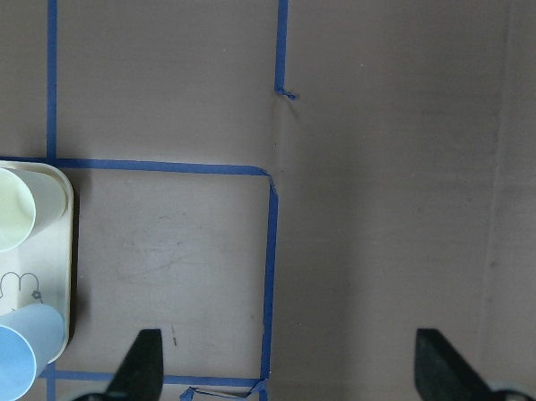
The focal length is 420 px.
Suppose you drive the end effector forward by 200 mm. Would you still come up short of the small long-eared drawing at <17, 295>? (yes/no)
Yes
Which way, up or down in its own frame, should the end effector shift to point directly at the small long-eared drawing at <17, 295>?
Down
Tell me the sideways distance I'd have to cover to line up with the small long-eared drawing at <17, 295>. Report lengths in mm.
Left: 283 mm
